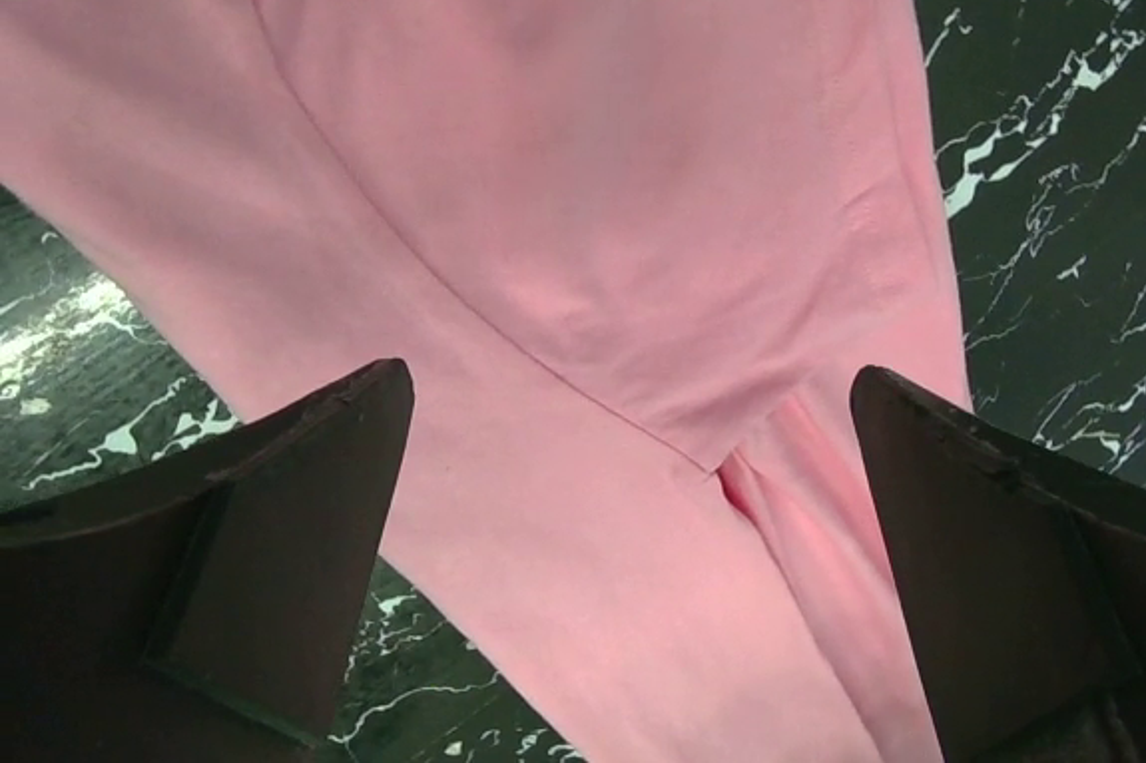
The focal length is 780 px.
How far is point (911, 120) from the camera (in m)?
0.262
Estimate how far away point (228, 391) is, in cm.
19.4
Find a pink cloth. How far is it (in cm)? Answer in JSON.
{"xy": [529, 104], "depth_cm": 21.0}
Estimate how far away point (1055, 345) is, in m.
0.341
